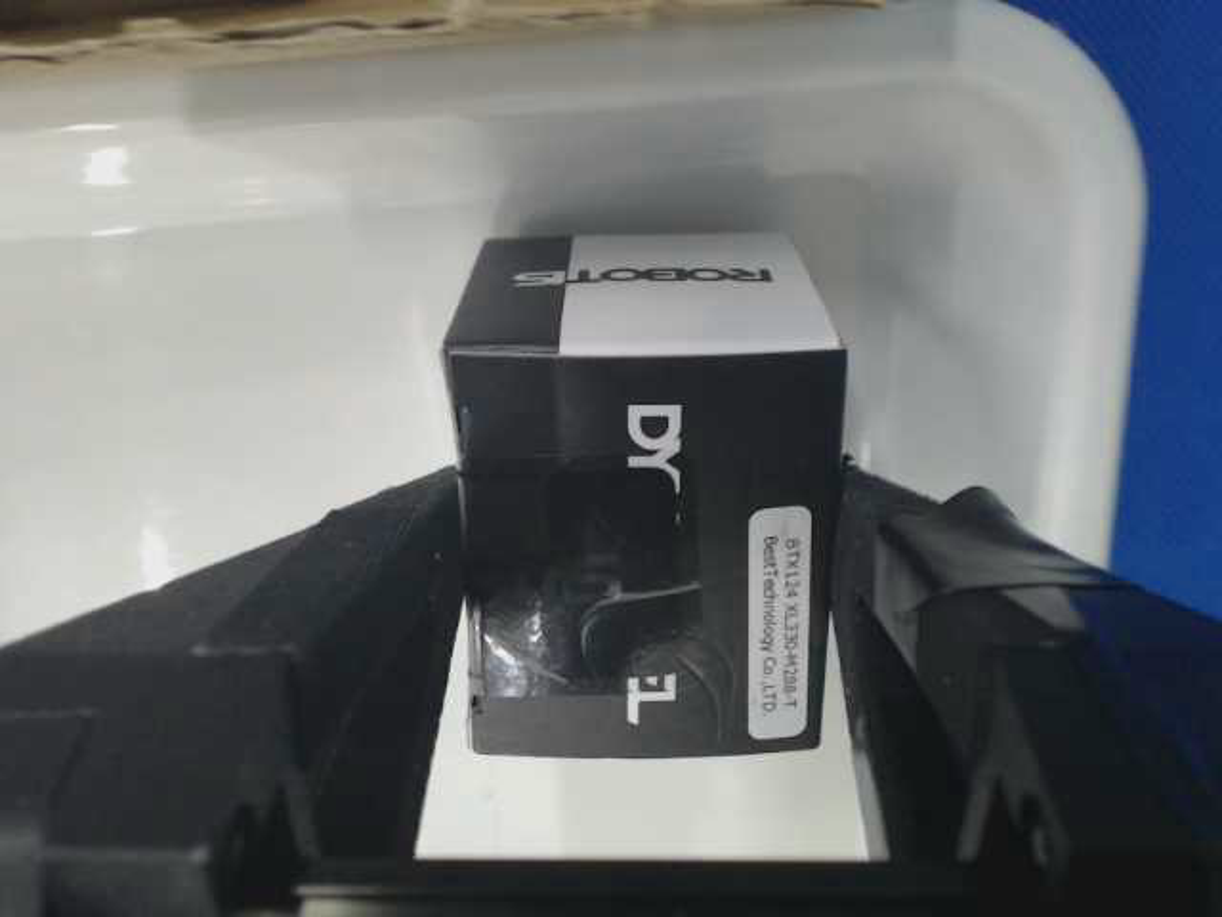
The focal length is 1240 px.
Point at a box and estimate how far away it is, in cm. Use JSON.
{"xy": [646, 383], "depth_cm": 13.8}
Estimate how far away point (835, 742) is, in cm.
22.9
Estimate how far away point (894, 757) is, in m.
0.12
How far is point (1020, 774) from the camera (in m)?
0.09
